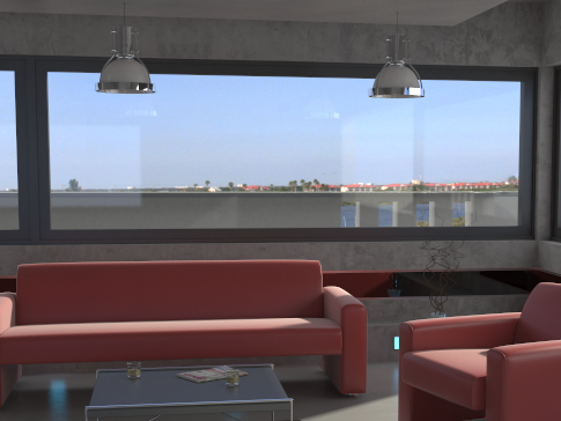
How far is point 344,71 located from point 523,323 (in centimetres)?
317

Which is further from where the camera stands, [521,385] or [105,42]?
[105,42]

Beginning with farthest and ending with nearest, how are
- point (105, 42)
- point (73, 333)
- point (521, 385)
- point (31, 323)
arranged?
point (105, 42) > point (31, 323) > point (73, 333) > point (521, 385)

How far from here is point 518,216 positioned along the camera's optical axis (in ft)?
29.3

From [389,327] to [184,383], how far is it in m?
3.09

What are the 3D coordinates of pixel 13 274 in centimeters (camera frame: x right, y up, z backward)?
(-211, -52, -831)

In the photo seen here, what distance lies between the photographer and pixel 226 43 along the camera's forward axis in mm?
8430

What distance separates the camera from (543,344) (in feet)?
17.4

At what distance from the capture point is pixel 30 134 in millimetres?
8360

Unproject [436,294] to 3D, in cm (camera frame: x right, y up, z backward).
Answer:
(134, -72, -872)

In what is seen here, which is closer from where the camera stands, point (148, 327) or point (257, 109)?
point (148, 327)

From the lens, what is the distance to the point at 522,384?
203 inches

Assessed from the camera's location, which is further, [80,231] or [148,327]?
[80,231]

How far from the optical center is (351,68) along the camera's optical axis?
8.65 m

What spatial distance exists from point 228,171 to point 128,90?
1.81 meters

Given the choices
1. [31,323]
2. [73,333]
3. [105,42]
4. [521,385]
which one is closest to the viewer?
[521,385]

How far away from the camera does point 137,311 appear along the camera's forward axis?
755 centimetres

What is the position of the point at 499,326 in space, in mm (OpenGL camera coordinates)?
(1359, -722, -6275)

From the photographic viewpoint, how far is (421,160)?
880 centimetres

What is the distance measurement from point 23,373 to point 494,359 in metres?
4.22

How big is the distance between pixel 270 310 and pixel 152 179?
1.65 metres

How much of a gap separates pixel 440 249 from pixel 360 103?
141 centimetres

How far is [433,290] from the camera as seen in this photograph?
872 cm
